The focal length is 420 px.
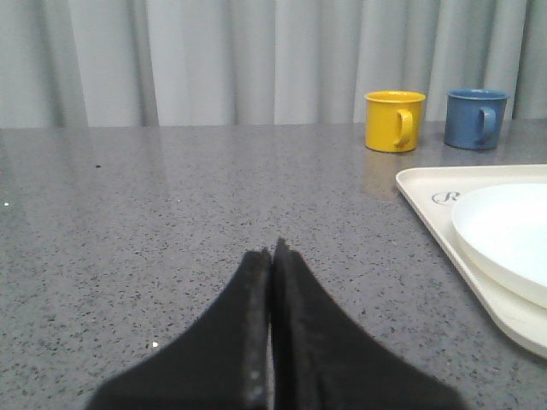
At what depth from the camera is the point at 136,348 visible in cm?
22.6

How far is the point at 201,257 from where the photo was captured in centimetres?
31.2

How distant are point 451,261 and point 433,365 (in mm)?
107

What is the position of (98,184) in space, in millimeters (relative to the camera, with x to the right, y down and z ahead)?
(-193, -1, 464)

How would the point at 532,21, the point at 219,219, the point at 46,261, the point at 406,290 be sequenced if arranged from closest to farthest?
1. the point at 406,290
2. the point at 46,261
3. the point at 219,219
4. the point at 532,21

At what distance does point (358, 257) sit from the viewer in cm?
30.6

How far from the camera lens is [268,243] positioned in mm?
330

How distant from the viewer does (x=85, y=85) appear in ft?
2.255

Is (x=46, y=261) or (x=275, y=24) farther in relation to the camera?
(x=275, y=24)

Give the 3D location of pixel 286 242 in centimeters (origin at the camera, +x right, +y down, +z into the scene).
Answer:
(1.0, 4.4, 33.1)

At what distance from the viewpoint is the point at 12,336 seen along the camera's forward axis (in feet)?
0.775

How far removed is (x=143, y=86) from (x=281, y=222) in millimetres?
459

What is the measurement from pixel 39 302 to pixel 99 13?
0.524 m

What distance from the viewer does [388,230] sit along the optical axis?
13.58 inches

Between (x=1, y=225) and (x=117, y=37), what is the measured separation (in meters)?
0.394

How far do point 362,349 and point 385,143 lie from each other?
499mm

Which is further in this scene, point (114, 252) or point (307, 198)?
point (307, 198)

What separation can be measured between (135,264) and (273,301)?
0.732ft

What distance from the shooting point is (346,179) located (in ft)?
1.507

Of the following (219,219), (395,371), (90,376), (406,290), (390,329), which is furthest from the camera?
(219,219)

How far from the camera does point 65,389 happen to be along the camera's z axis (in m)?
0.201

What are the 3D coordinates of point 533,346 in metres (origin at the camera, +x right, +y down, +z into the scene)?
(0.127, 0.079, 0.207)

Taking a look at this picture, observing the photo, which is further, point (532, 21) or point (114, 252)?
point (532, 21)
